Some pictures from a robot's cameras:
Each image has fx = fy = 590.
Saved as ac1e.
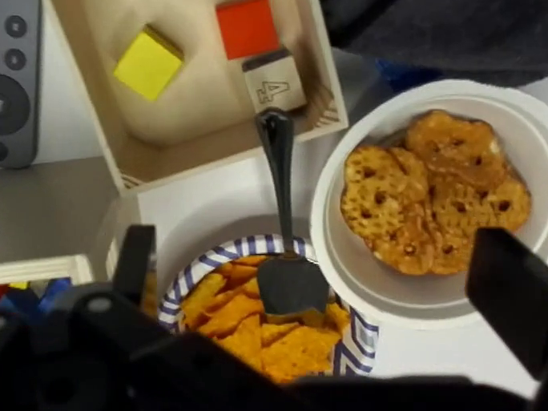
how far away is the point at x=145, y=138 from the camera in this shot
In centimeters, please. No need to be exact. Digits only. 37
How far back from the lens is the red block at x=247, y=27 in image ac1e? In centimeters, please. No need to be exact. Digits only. 32
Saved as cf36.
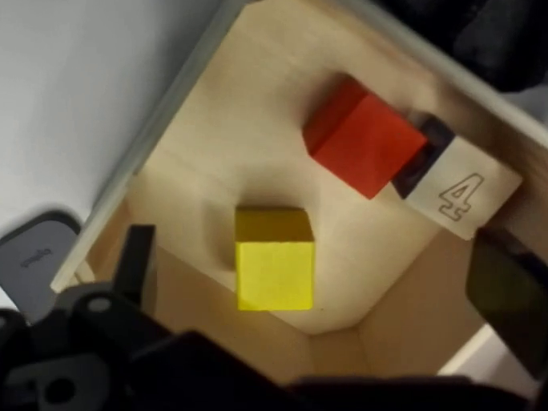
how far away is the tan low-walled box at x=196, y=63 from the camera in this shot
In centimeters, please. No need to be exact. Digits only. 18
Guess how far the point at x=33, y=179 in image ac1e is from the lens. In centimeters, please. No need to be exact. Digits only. 35
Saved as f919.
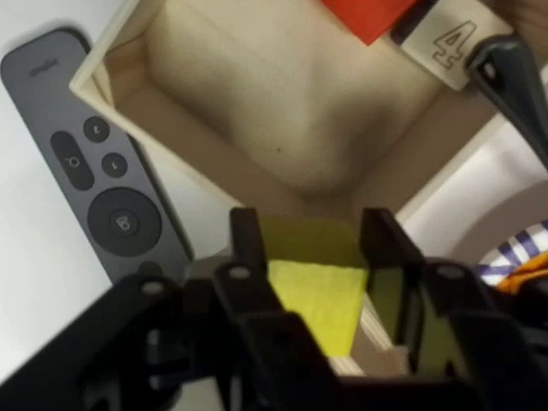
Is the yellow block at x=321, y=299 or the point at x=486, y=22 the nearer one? yellow block at x=321, y=299
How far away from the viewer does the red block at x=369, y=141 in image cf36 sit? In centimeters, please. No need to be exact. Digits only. 21
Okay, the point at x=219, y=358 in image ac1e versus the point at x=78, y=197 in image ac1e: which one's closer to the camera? point at x=219, y=358 in image ac1e
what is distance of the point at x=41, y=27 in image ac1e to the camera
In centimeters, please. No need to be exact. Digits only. 34
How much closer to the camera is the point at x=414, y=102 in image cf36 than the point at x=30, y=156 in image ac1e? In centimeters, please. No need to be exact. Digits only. 13
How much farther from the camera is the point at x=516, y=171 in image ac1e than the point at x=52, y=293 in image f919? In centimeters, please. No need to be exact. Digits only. 7
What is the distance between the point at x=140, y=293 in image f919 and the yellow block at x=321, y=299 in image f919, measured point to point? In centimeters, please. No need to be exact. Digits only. 6
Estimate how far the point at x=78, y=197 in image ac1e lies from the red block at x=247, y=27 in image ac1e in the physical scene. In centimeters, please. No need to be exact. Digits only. 13
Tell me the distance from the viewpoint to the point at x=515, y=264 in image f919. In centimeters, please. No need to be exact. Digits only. 26
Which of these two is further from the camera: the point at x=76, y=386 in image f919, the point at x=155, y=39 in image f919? point at x=155, y=39 in image f919
